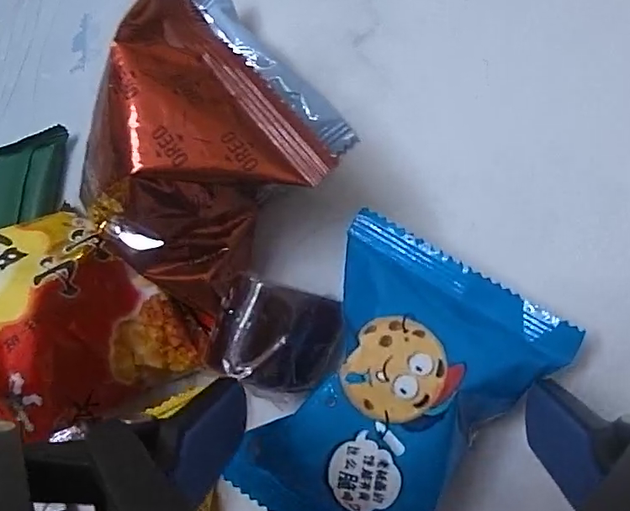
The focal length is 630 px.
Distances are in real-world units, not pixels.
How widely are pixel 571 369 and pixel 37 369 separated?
153 mm

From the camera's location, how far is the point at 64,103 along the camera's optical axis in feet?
0.92

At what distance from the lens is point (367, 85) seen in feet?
0.70

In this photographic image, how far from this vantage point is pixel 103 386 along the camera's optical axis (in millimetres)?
185

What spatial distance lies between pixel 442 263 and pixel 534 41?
0.289 feet

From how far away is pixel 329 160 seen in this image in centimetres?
16.0

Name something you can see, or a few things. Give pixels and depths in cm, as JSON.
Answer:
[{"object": "red-yellow packet", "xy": [63, 319], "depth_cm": 17.4}, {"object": "brown Oreo packet", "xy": [190, 117], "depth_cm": 15.8}, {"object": "dark candy", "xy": [279, 335], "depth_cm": 17.3}, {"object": "blue cookie packet", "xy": [400, 394], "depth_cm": 14.8}]

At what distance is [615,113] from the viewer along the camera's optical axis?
175 mm

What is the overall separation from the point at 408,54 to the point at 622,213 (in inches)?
3.63

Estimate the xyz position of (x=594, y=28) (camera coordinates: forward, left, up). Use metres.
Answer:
(0.184, -0.091, 0.076)

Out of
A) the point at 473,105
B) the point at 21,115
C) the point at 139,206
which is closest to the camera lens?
the point at 139,206

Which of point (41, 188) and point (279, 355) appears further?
point (41, 188)

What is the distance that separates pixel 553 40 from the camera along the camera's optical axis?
0.619 feet

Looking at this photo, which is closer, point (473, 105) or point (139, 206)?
point (139, 206)

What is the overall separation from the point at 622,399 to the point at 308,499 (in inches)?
3.57

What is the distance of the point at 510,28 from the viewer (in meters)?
0.20

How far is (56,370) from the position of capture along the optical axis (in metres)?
0.17

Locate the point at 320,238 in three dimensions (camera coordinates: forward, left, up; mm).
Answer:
(206, -2, 6)
